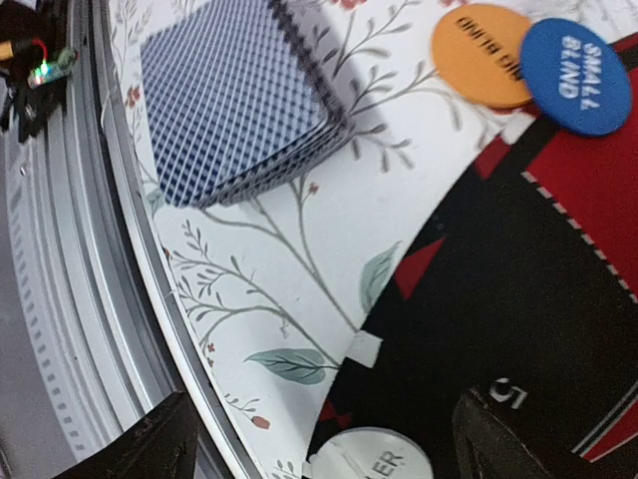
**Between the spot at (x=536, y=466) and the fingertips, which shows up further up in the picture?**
the fingertips

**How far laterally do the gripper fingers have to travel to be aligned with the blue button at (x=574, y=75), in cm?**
8.9 to the right

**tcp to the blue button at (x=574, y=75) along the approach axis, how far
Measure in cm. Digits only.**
4.1

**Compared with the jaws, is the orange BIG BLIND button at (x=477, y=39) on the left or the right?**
right

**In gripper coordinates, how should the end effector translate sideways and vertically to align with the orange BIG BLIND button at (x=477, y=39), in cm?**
5.8 to the right and 11.0 up

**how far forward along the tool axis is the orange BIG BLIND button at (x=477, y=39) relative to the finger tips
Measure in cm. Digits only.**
6.4

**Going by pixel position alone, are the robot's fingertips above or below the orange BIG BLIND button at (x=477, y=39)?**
below

